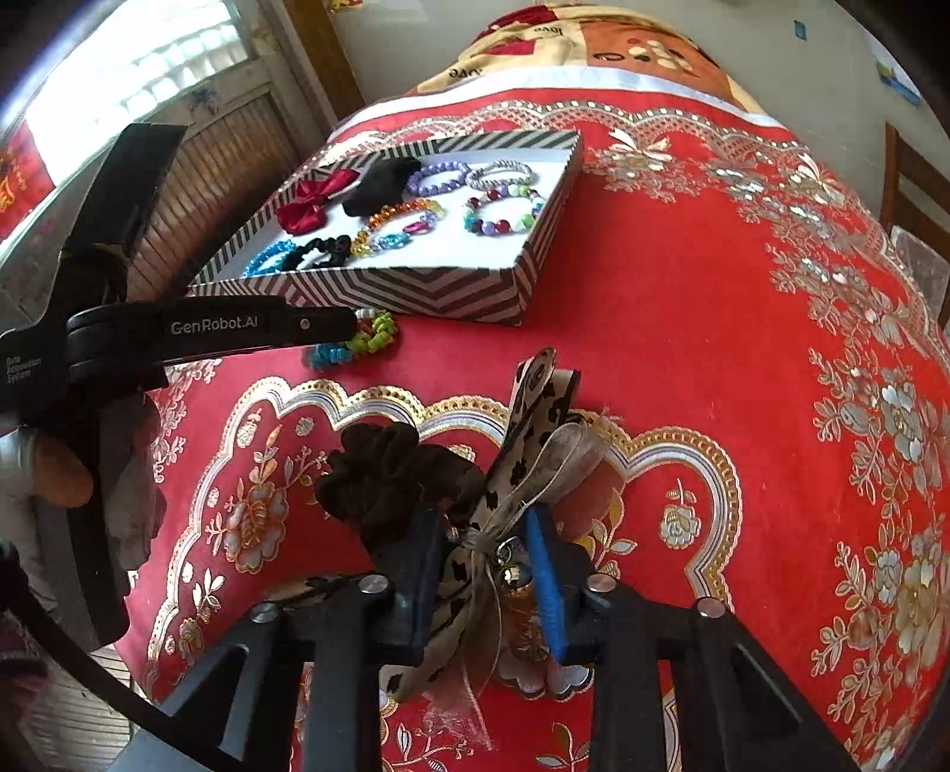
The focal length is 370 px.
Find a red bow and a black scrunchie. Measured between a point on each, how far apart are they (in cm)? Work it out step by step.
Red bow: pixel (304, 215), depth ~ 30.7 cm
Black scrunchie: pixel (384, 472), depth ~ 12.1 cm
Difference in the image plane ~ 27.5 cm
Depth difference = 30.7 - 12.1 = 18.6 cm
Total distance = sqrt(difference in the image plane**2 + depth difference**2) = sqrt(27.5**2 + 18.6**2) = 33.2 cm
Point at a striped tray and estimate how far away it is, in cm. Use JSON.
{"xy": [496, 296], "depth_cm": 16.2}
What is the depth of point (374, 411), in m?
0.174
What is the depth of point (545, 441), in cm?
12.2
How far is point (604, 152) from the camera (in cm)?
28.4
